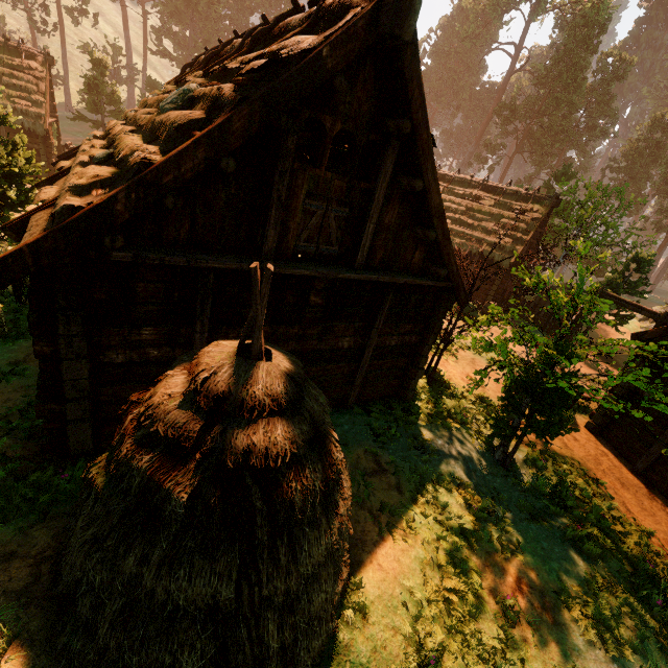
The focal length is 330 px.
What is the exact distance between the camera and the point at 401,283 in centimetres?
775

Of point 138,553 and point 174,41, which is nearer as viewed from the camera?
point 138,553

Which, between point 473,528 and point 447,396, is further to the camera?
point 447,396

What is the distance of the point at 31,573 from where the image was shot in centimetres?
365

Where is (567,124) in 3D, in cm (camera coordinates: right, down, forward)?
(3304, -2964, 4731)

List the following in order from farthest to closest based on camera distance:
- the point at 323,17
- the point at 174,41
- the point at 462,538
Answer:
the point at 174,41, the point at 462,538, the point at 323,17

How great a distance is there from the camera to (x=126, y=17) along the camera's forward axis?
51.4 m

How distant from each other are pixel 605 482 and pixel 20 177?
1862 centimetres

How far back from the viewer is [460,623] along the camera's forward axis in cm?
512

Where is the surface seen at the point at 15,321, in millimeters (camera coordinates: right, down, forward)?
(-8667, -326, 9078)

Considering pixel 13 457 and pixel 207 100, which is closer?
pixel 207 100

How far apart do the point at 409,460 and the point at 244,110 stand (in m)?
7.36

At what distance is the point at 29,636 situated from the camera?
3.21 metres

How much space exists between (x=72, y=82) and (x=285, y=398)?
81901 millimetres

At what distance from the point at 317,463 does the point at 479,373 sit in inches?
197

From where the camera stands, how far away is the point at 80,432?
17.1 feet

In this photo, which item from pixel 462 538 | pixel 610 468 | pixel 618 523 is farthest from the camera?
pixel 610 468

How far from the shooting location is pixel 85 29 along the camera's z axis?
6569cm

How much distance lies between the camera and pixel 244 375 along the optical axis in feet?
10.00

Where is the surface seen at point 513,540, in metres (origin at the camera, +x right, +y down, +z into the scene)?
(3.57, 4.11, 6.66)

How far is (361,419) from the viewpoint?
8625 millimetres

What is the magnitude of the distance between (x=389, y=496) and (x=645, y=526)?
6.52m

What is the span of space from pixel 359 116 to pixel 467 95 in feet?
224
